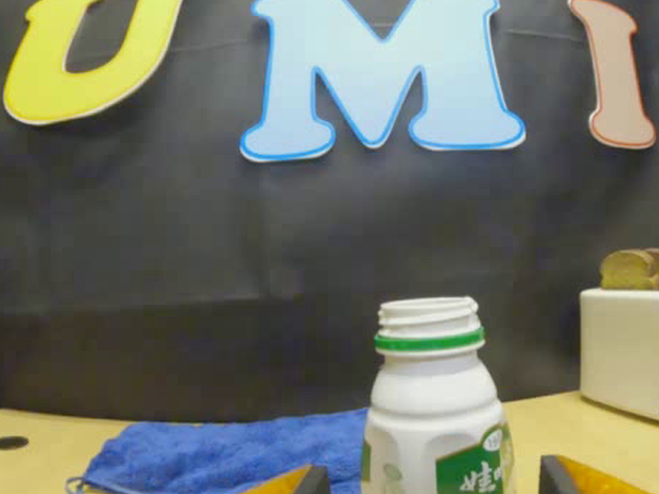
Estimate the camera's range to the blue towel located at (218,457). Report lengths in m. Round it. About 0.40 metres.
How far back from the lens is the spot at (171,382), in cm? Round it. 59 centimetres, roughly.
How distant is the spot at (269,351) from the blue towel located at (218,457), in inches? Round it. Estimated: 8 inches.
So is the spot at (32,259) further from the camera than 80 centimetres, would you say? no
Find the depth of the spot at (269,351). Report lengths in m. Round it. Depth: 0.58 metres.
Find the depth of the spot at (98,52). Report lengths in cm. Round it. It's roughly 59 centimetres from the lens.
